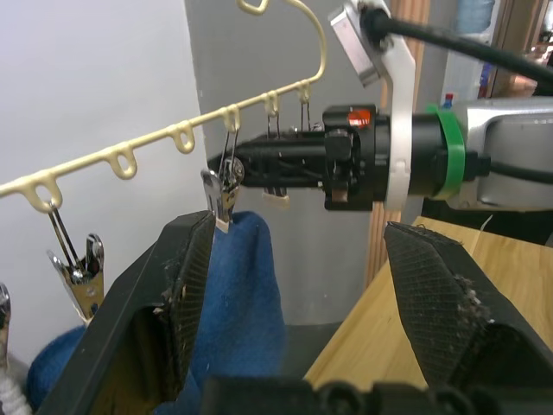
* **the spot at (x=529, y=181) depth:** 17.1 cm.
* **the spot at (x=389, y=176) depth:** 18.8 cm.
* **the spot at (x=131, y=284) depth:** 6.6 cm.
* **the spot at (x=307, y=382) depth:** 5.6 cm.
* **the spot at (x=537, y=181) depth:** 16.9 cm.
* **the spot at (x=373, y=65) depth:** 17.8 cm.
